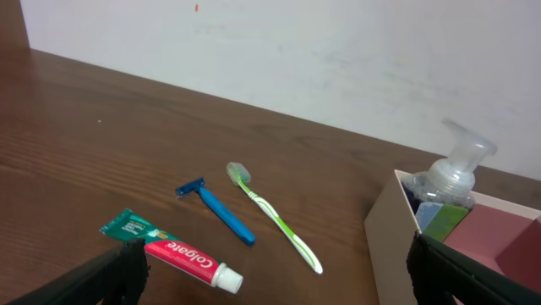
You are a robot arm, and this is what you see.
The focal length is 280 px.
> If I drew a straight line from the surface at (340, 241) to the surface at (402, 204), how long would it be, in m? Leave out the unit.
0.092
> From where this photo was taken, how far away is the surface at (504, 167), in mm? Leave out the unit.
640
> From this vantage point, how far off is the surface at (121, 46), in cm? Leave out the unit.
58.9
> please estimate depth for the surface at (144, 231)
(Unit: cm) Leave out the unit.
27.0
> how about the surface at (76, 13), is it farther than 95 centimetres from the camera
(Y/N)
N
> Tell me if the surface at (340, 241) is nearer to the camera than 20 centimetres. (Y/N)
N
